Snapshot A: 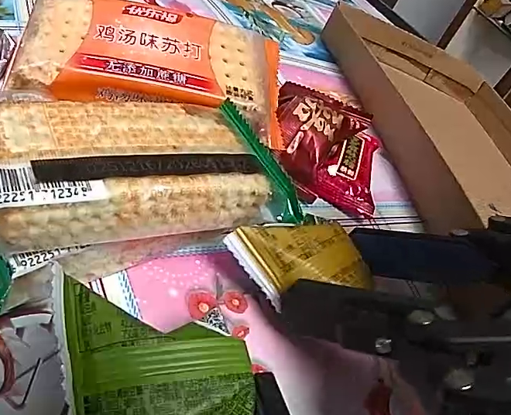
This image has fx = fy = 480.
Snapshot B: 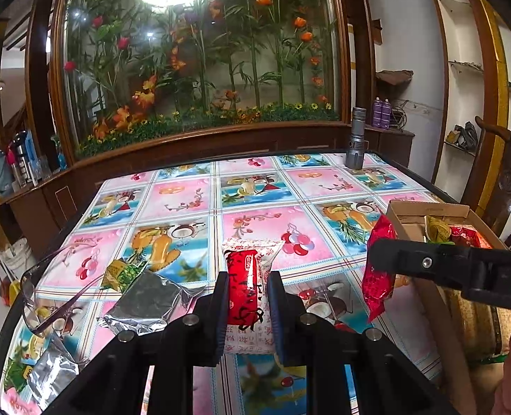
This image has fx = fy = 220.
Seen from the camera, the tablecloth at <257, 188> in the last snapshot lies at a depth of 40.5 centimetres.
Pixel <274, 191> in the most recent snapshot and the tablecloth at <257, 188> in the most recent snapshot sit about 3.3 centimetres from each other.
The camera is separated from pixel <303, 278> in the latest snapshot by 21.3 centimetres.
